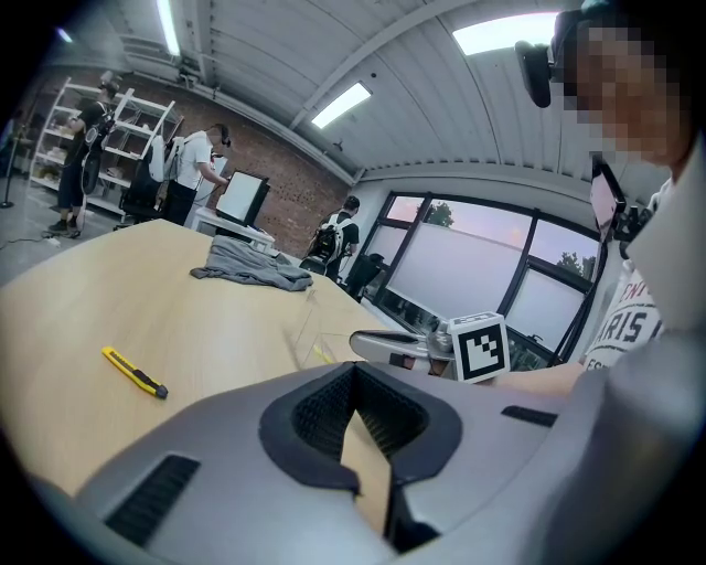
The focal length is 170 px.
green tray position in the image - green tray not visible
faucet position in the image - can't see any faucet
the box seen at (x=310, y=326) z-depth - 0.3 metres
